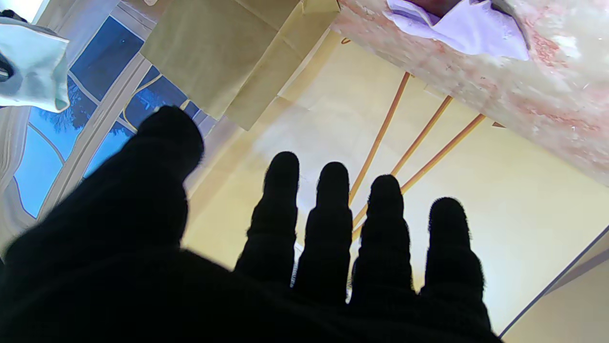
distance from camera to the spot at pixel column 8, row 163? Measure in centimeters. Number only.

70.9

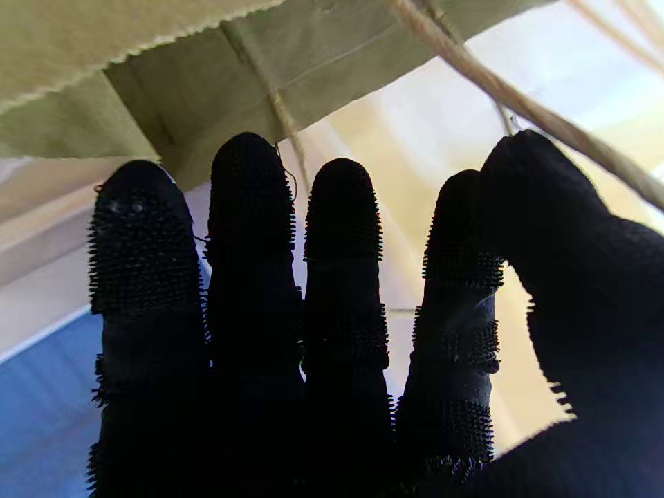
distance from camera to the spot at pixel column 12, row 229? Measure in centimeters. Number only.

24.4

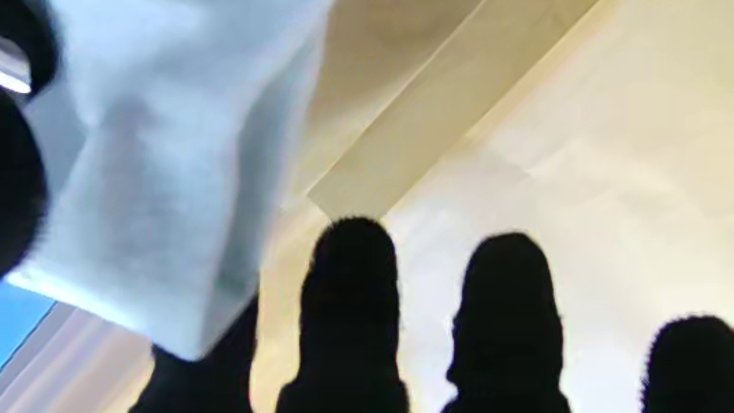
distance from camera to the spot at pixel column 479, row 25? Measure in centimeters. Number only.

38.9

